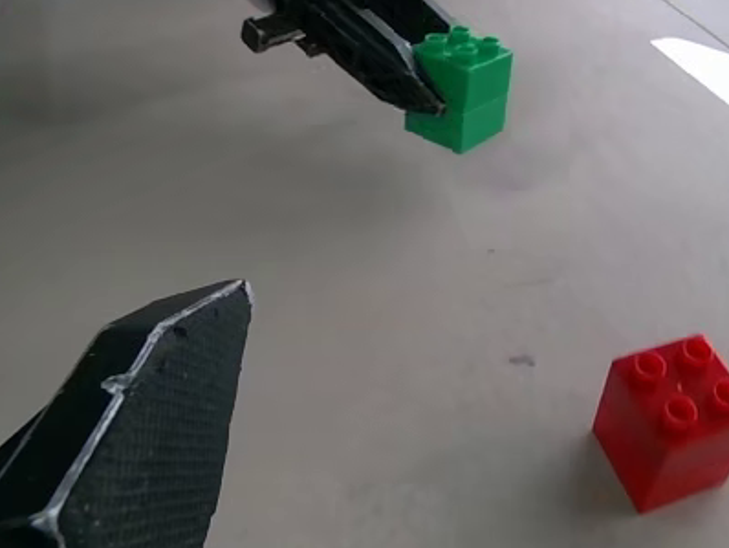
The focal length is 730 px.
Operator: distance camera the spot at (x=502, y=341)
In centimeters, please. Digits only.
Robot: 24.7
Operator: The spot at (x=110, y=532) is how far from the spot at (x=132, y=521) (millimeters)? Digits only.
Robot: 4
